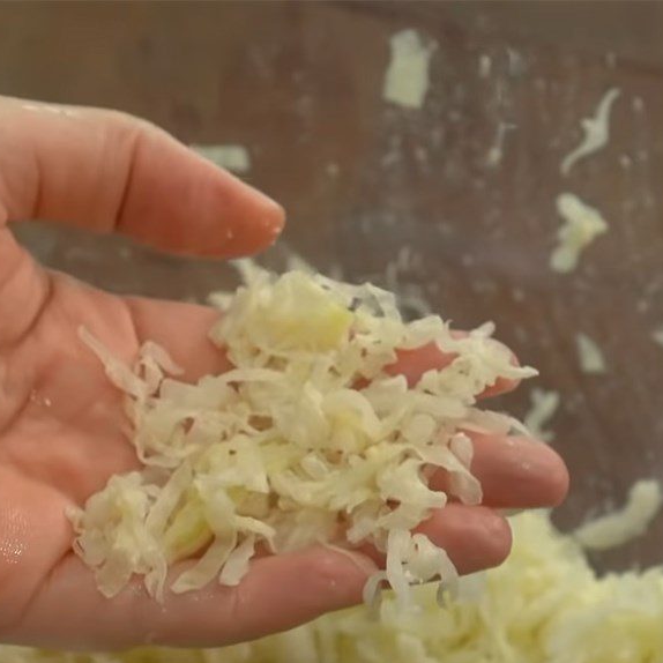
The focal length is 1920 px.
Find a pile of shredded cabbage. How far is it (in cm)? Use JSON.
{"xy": [293, 438], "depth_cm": 37.0}
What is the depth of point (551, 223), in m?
0.479
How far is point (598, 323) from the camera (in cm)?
47.5
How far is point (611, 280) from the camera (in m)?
0.474
